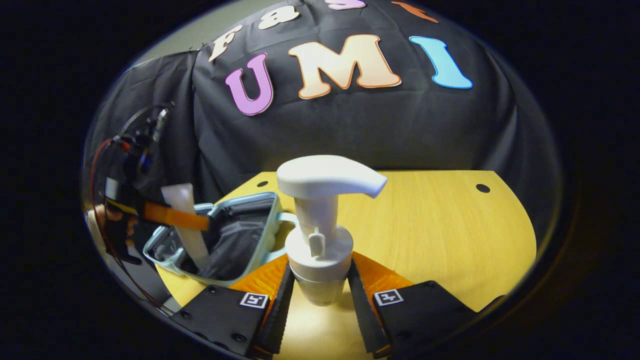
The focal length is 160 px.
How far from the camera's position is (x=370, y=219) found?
0.388 meters

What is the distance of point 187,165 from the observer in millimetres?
877

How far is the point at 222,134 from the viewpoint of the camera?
0.841 metres

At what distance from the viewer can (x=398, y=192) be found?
1.537ft

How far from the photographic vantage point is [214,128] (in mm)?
842

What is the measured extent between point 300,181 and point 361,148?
592 mm

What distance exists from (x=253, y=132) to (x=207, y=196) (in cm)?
73.0

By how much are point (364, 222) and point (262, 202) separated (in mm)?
304

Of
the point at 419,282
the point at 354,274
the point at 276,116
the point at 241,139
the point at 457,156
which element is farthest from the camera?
the point at 241,139

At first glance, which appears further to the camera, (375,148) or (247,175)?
(247,175)

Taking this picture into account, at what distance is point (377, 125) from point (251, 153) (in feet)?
2.192

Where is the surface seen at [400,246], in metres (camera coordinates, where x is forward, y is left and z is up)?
(0.282, -0.166, -0.147)

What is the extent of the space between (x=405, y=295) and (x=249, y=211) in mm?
501

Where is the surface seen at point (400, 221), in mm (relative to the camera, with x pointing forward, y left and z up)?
(353, -197, -104)

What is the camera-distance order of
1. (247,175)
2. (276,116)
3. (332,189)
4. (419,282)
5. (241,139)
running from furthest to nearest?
1. (247,175)
2. (241,139)
3. (276,116)
4. (419,282)
5. (332,189)

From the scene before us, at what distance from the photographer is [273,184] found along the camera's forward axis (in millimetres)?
731

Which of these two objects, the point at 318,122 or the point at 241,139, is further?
the point at 241,139

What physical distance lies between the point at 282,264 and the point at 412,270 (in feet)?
0.814

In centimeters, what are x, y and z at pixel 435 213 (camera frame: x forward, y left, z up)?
(33.4, -29.7, -8.7)

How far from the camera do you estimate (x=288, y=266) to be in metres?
0.112

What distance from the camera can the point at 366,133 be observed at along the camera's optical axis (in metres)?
0.568

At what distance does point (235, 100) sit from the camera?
2.236ft

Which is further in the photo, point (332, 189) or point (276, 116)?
point (276, 116)
